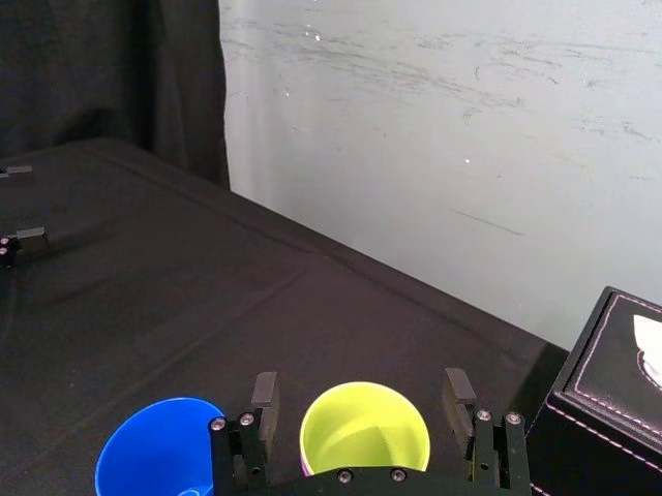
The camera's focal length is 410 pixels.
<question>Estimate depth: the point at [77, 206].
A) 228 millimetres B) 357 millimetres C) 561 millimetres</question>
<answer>C</answer>
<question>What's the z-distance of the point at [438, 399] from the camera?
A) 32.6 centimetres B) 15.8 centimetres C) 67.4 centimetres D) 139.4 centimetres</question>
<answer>A</answer>
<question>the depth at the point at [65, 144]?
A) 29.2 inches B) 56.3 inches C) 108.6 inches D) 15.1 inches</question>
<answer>A</answer>
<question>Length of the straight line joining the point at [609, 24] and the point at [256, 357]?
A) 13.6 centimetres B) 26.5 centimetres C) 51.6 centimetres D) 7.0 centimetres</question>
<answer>C</answer>
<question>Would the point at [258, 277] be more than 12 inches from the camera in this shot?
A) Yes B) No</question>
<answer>A</answer>
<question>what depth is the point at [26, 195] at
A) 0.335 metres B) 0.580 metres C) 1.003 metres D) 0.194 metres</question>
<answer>B</answer>
